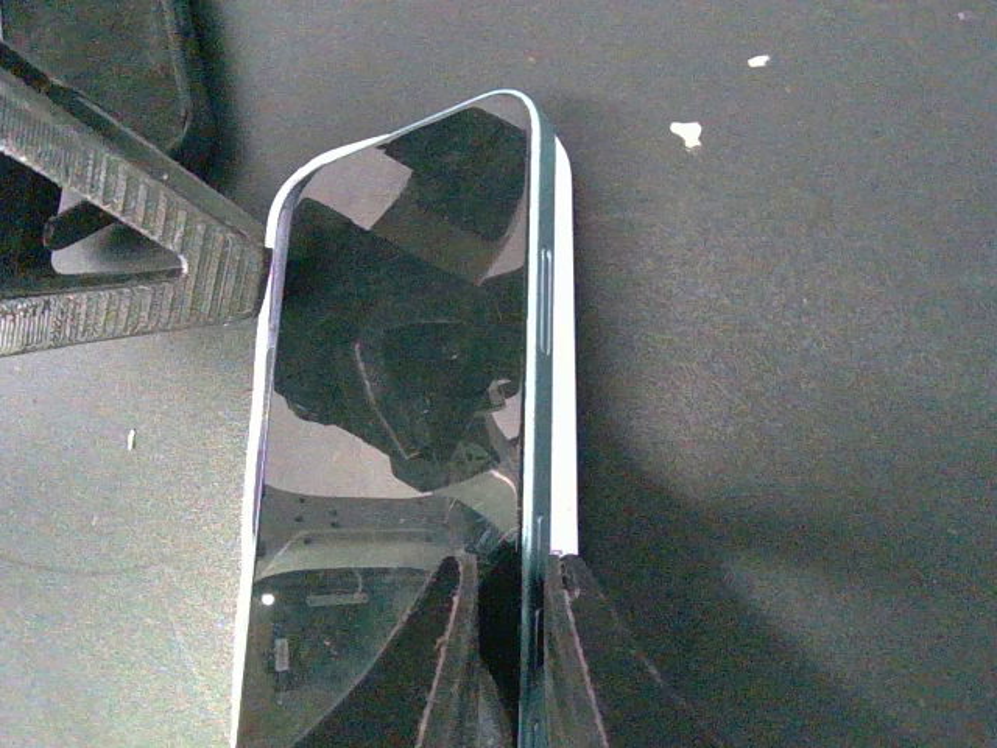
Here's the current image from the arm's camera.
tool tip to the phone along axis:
26 millimetres
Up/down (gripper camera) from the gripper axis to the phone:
up
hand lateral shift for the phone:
left: 18 millimetres
